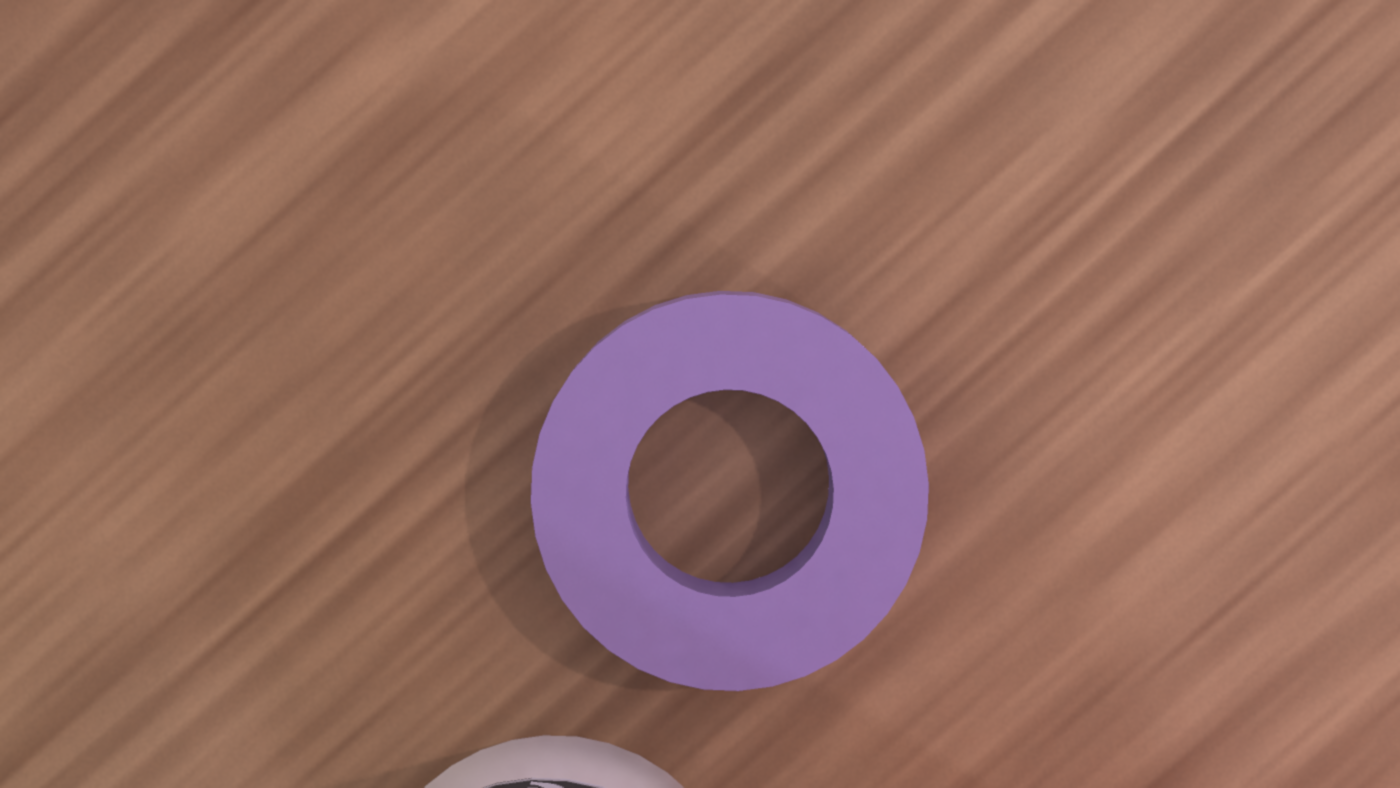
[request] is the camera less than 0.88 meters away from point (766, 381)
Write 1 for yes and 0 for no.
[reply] 1
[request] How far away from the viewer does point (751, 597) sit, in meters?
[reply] 0.533 meters
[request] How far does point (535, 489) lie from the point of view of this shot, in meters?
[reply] 0.531 meters
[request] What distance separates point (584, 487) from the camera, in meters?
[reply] 0.531 meters
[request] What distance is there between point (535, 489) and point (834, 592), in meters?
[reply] 0.049 meters
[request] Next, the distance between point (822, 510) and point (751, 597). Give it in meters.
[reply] 0.025 meters
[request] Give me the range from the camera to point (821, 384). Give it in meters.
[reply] 0.531 meters
